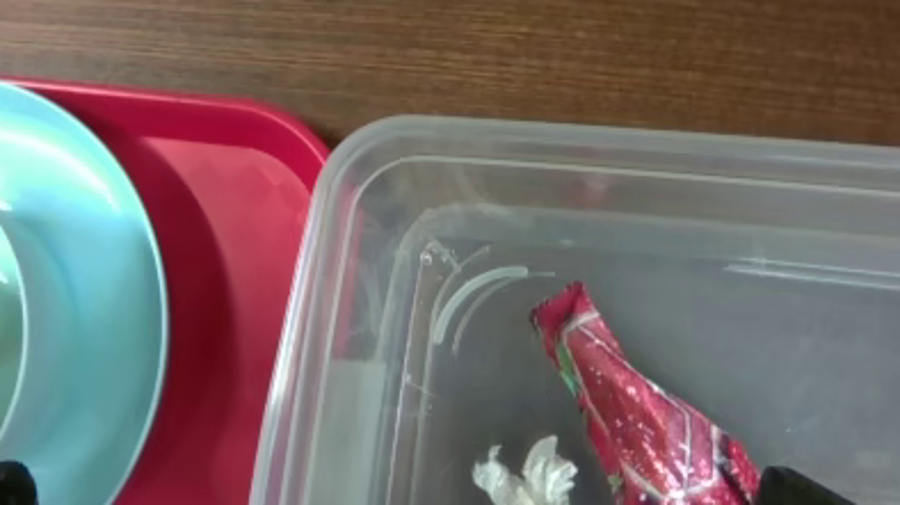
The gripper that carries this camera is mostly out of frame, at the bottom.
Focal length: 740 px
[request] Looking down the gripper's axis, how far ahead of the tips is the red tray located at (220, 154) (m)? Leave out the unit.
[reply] 0.181
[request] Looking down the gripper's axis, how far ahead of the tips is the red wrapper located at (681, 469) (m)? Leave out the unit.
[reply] 0.094
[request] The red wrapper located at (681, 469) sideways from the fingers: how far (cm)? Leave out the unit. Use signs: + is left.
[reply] -8.3
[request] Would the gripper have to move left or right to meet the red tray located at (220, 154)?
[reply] left
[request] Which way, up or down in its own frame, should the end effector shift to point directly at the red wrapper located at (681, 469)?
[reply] down
